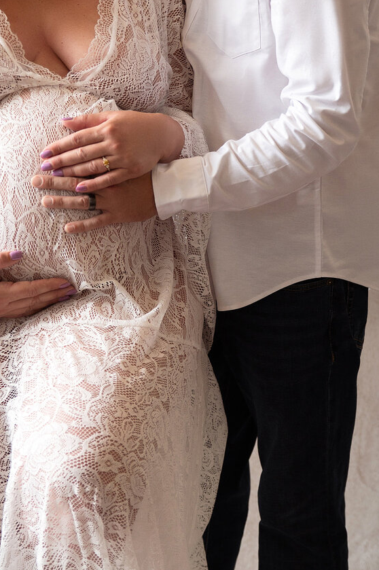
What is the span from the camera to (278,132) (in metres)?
1.48

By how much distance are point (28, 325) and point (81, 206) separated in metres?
0.22

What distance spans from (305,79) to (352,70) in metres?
0.08

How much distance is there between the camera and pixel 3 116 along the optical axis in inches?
60.9

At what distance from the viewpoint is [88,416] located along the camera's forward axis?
137 centimetres

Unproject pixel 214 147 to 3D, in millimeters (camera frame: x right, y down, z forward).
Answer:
(44, -242, 1657)

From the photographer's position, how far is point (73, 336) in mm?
1492

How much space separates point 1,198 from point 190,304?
375mm

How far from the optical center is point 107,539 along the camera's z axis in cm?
133

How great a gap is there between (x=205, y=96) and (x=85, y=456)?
2.23 ft

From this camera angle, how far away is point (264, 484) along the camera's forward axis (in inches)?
69.5

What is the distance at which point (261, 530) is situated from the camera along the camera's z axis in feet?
5.97

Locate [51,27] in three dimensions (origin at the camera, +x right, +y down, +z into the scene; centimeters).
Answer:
(-24, -45, 162)

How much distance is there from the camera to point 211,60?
5.33 ft

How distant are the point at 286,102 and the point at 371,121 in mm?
156

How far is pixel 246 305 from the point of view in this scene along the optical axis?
5.48 ft

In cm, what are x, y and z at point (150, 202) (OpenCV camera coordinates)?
(-6, -14, 153)

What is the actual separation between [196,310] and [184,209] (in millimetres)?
217
